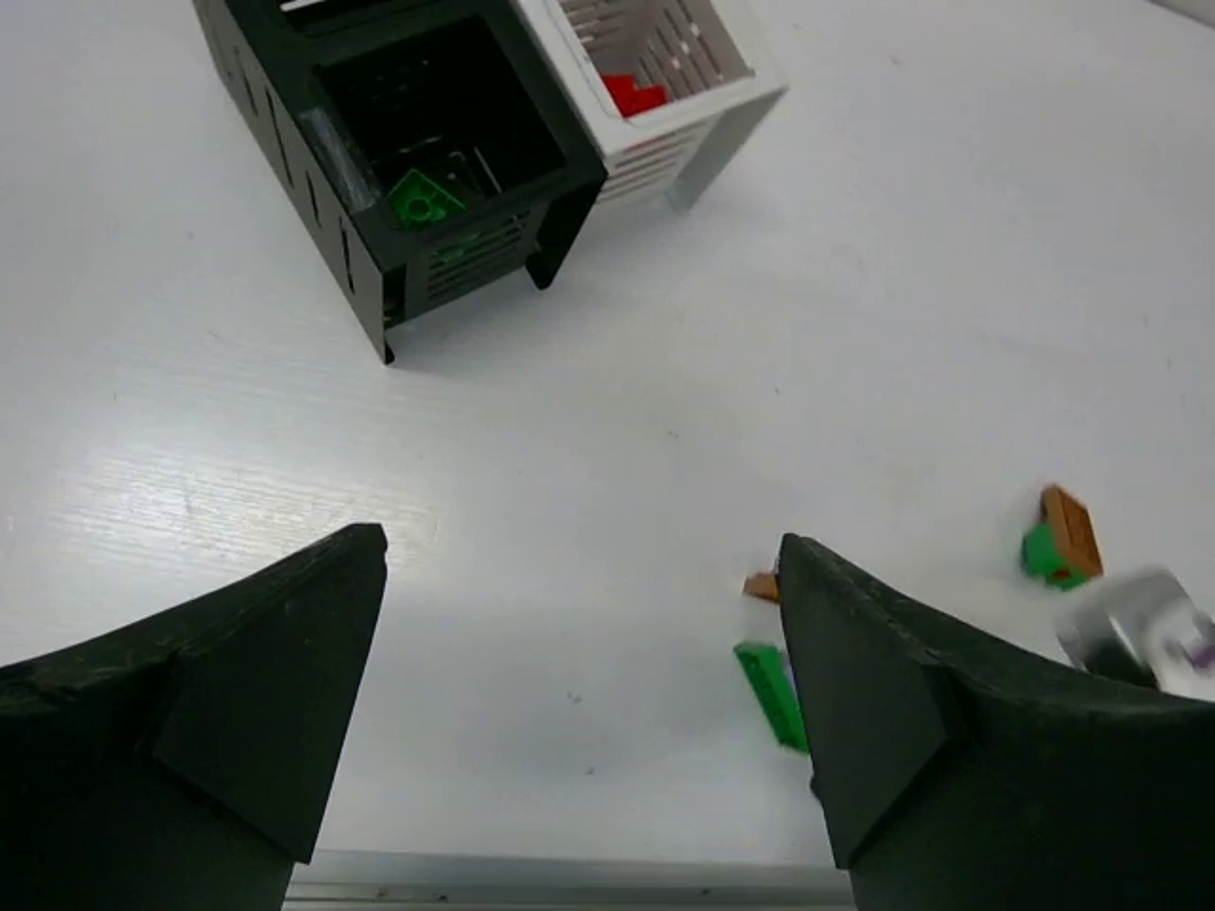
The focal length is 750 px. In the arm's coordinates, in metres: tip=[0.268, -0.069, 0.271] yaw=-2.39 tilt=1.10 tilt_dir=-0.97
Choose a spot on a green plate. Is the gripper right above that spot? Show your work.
Green plate: pixel (764, 693)
Spot straight below the gripper: (452, 584)
Error right in the image ≈ 0.175 m
Error up in the image ≈ -0.059 m
Image right, in the arm's axes = (cos(yaw), sin(yaw)) = (cos(-2.39), sin(-2.39)) = (-0.731, -0.683)
Image up, in the arm's axes = (-sin(yaw), cos(yaw)) = (0.683, -0.731)
Move = error right × image right + error up × image up = 0.175 × (-0.731, -0.683) + (-0.059) × (0.683, -0.731) = (-0.168, -0.076) m
New position = tip + move = (0.268, -0.069) + (-0.168, -0.076) = (0.100, -0.145) m
Distance to move = √((-0.168)² + (-0.076)²) = 0.184 m
Lined up (within 0.02 m)? 0.184 ≥ 0.02, so no
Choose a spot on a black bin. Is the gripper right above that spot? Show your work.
Black bin: pixel (344, 171)
Spot straight below the gripper: (452, 584)
Error right in the image ≈ -0.061 m
Error up in the image ≈ 0.150 m
Image right, in the arm's axes = (cos(yaw), sin(yaw)) = (cos(-2.39), sin(-2.39)) = (-0.731, -0.683)
Image up, in the arm's axes = (-sin(yaw), cos(yaw)) = (0.683, -0.731)
Move = error right × image right + error up × image up = -0.061 × (-0.731, -0.683) + 0.150 × (0.683, -0.731) = (0.147, -0.068) m
New position = tip + move = (0.268, -0.069) + (0.147, -0.068) = (0.415, -0.137) m
Distance to move = √(0.147² + (-0.068)²) = 0.162 m
Lined up (within 0.02 m)? 0.162 ≥ 0.02, so no
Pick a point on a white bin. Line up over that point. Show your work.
White bin: pixel (731, 86)
Spot straight below the gripper: (452, 584)
Error right in the image ≈ 0.103 m
Error up in the image ≈ 0.224 m
Image right, in the arm's axes = (cos(yaw), sin(yaw)) = (cos(-2.39), sin(-2.39)) = (-0.731, -0.683)
Image up, in the arm's axes = (-sin(yaw), cos(yaw)) = (0.683, -0.731)
Move = error right × image right + error up × image up = 0.103 × (-0.731, -0.683) + 0.224 × (0.683, -0.731) = (0.078, -0.234) m
New position = tip + move = (0.268, -0.069) + (0.078, -0.234) = (0.346, -0.303) m
Distance to move = √(0.078² + (-0.234)²) = 0.247 m
Lined up before moving (within 0.02 m)? 0.247 ≥ 0.02, so no
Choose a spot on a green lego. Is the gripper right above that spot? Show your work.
Green lego: pixel (422, 200)
Spot straight below the gripper: (452, 584)
Error right in the image ≈ -0.029 m
Error up in the image ≈ 0.191 m
Image right, in the arm's axes = (cos(yaw), sin(yaw)) = (cos(-2.39), sin(-2.39)) = (-0.731, -0.683)
Image up, in the arm's axes = (-sin(yaw), cos(yaw)) = (0.683, -0.731)
Move = error right × image right + error up × image up = -0.029 × (-0.731, -0.683) + 0.191 × (0.683, -0.731) = (0.152, -0.120) m
New position = tip + move = (0.268, -0.069) + (0.152, -0.120) = (0.420, -0.189) m
Distance to move = √(0.152² + (-0.120)²) = 0.194 m
Lined up (within 0.02 m)? 0.194 ≥ 0.02, so no
